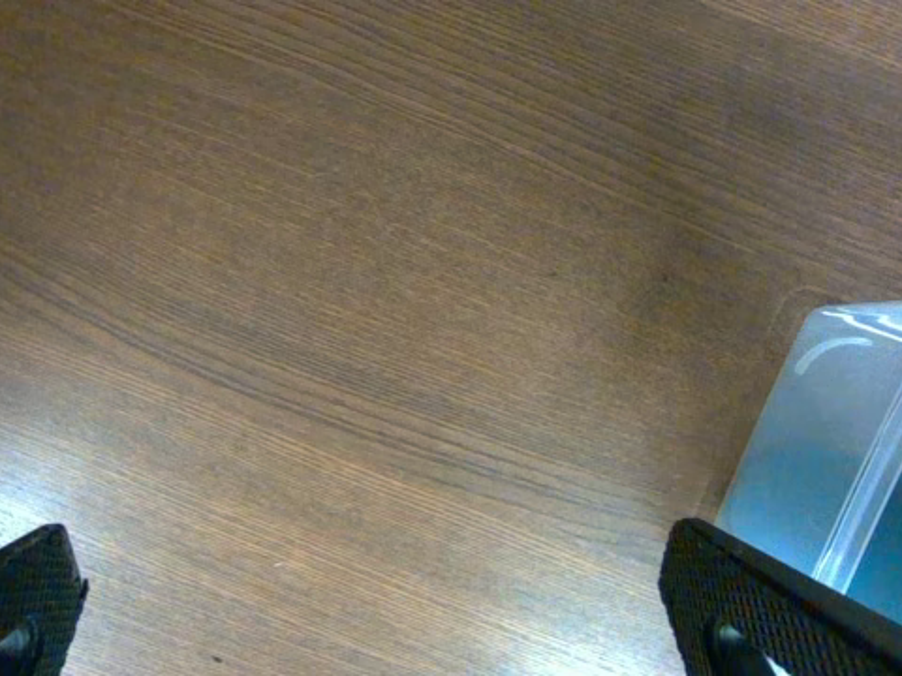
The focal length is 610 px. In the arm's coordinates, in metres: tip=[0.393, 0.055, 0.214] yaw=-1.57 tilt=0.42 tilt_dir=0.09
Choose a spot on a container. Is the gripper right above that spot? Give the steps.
Container: pixel (854, 487)
Spot straight below the gripper: (391, 387)
Error right in the picture ≈ 0.166 m
Error up in the picture ≈ -0.021 m
Picture right, in the arm's axes = (cos(yaw), sin(yaw)) = (cos(-1.57), sin(-1.57)) = (0.001, -1.000)
Picture up, in the arm's axes = (-sin(yaw), cos(yaw)) = (1.000, 0.001)
Move = error right × picture right + error up × picture up = 0.166 × (0.001, -1.000) + (-0.021) × (1.000, 0.001) = (-0.021, -0.166) m
Target = tip + move = (0.393, 0.055) + (-0.021, -0.166) = (0.372, -0.111) m
Distance to move = √((-0.021)² + (-0.166)²) = 0.167 m
Lined up (within 0.02 m)? 0.167 ≥ 0.02, so no
